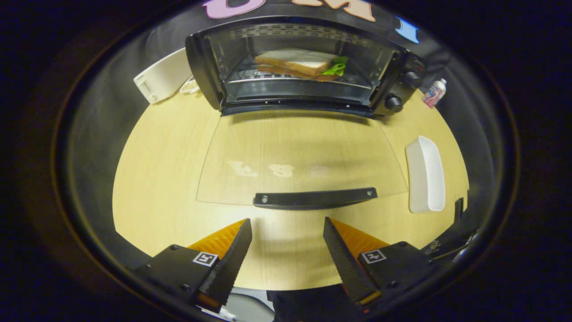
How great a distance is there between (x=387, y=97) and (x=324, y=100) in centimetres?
11.3

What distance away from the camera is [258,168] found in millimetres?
195

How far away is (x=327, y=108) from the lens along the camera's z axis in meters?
0.215

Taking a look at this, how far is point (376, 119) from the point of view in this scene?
0.829ft

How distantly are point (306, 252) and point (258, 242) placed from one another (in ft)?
0.189

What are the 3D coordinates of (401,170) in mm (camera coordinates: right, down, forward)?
(193, 7, 199)

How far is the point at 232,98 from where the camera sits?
0.672ft

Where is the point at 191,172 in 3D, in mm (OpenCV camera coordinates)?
(-150, 10, 188)

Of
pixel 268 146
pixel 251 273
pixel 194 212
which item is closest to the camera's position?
pixel 251 273

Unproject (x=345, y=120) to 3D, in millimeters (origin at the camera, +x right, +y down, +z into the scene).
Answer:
(101, -97, 242)

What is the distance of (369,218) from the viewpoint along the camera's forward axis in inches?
6.44

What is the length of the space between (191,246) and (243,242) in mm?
48

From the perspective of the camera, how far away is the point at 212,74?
0.137 meters

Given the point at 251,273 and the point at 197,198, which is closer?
the point at 251,273

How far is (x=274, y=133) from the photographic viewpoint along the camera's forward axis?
0.223 meters

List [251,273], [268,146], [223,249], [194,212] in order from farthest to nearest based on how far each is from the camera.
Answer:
[268,146], [194,212], [251,273], [223,249]

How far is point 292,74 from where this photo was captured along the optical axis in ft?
0.570

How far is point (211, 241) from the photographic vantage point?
0.289 ft

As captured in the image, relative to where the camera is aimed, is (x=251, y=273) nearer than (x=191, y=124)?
Yes

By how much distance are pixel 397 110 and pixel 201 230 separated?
0.369 m

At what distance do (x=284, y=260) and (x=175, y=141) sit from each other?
287 mm

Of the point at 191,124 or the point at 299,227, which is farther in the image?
the point at 191,124

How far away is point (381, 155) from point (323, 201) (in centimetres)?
14.0
